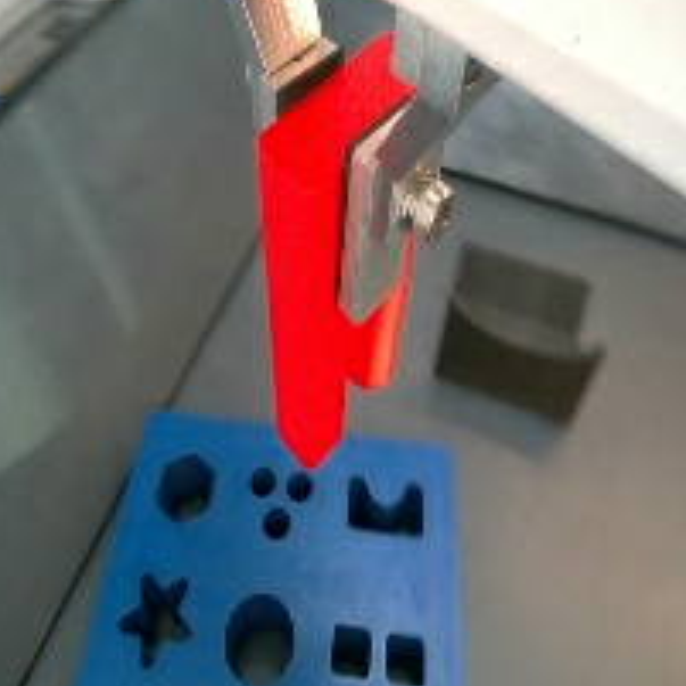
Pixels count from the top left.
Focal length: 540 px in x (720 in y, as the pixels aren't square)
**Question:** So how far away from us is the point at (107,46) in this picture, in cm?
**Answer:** approximately 46.4 cm

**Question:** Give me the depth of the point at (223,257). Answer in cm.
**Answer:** approximately 52.6 cm

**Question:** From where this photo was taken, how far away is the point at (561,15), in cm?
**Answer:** approximately 6.9 cm

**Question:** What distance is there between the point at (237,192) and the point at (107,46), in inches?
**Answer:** approximately 6.2 in

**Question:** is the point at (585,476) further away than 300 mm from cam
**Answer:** yes

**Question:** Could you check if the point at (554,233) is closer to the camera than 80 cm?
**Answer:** yes

